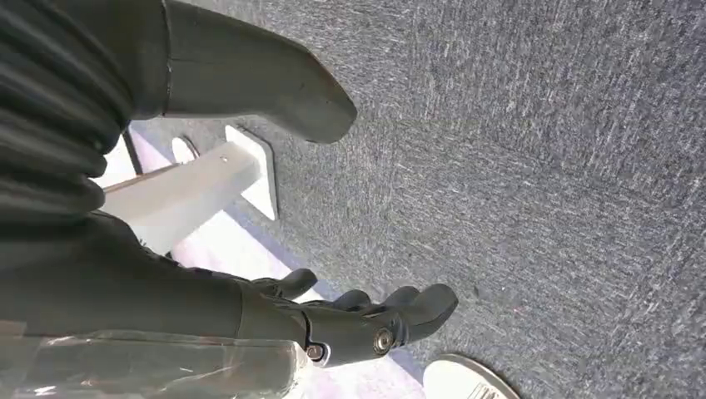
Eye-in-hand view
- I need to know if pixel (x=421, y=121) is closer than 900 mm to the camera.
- yes
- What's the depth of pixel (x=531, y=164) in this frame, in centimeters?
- Roughly 61.3 cm from the viewpoint.
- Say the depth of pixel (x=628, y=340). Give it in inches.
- That's 25.1 in.
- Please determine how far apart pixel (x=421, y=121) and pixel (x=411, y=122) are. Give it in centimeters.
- I get 2.5 cm.
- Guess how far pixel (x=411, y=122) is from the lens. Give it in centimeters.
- About 74.5 cm from the camera.
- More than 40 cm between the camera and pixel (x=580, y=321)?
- yes
